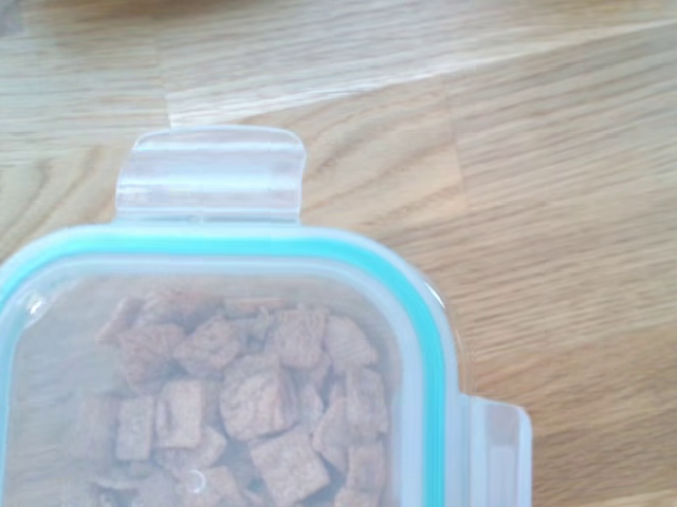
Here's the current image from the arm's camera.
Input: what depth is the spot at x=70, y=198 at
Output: 24 centimetres
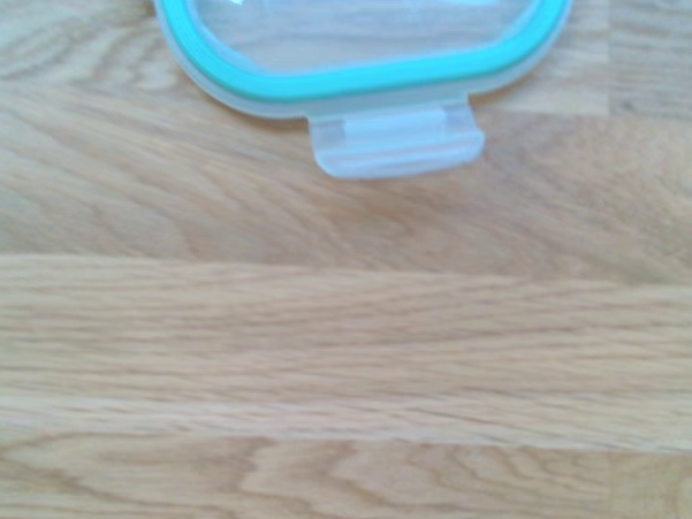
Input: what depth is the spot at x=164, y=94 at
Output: 21 centimetres
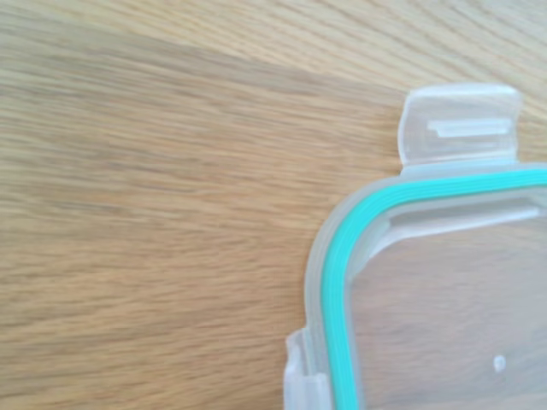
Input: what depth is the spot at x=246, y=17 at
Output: 15 centimetres
